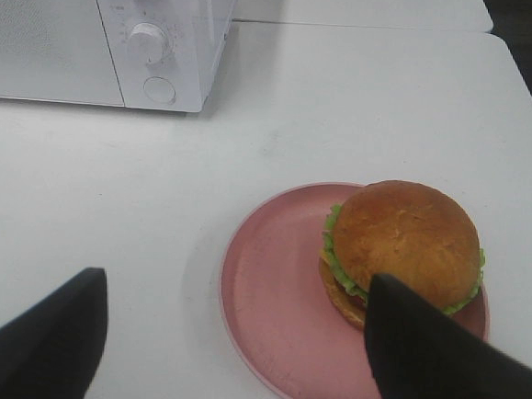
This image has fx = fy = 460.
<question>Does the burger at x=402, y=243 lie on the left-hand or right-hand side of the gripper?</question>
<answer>Right for the burger at x=402, y=243.</answer>
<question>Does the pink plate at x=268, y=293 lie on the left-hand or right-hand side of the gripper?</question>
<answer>Right for the pink plate at x=268, y=293.</answer>
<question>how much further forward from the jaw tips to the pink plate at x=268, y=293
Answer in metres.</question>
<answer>Around 0.227 m to go.</answer>
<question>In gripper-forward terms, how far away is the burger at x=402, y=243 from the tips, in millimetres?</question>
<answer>Close to 169 mm.</answer>
